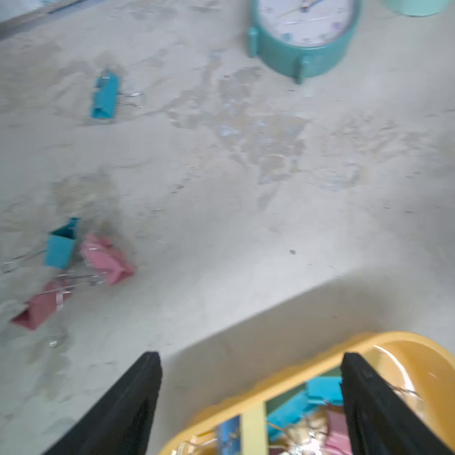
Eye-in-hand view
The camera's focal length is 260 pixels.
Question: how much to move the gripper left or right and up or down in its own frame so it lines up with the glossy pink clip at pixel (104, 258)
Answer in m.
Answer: 0.142 meters to the left, 0.053 meters down

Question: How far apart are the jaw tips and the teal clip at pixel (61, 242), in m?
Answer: 0.230 meters

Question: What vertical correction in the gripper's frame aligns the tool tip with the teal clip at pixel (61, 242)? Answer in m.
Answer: 0.036 meters down

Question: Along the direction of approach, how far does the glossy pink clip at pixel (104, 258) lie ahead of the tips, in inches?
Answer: 5.6 inches

